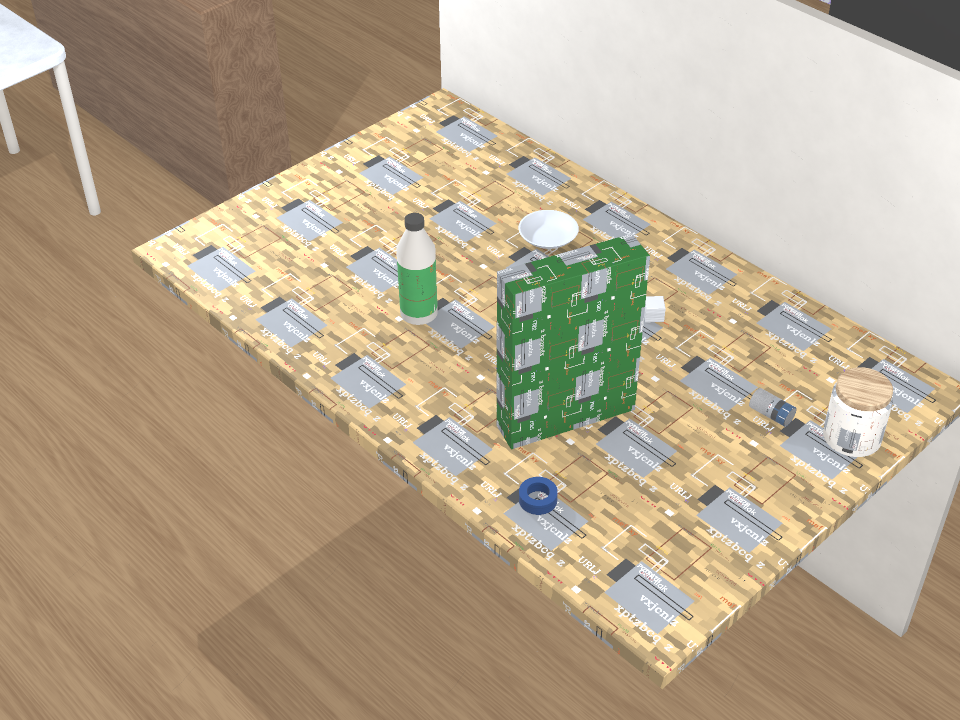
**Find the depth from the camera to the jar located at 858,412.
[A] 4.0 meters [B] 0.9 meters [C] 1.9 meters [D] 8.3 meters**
[C] 1.9 meters

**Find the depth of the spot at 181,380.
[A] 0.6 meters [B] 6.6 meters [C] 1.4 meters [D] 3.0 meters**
[D] 3.0 meters

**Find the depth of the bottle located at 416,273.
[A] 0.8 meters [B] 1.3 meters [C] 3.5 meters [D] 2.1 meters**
[D] 2.1 meters

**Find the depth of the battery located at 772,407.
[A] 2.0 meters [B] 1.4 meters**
[A] 2.0 meters

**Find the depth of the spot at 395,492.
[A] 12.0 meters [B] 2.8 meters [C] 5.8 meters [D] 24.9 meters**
[B] 2.8 meters

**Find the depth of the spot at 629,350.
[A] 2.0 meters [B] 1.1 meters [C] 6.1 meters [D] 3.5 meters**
[A] 2.0 meters

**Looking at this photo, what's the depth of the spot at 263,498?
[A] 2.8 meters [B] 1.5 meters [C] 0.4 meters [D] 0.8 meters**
[A] 2.8 meters

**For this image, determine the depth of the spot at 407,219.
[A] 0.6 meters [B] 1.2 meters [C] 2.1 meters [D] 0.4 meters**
[C] 2.1 meters

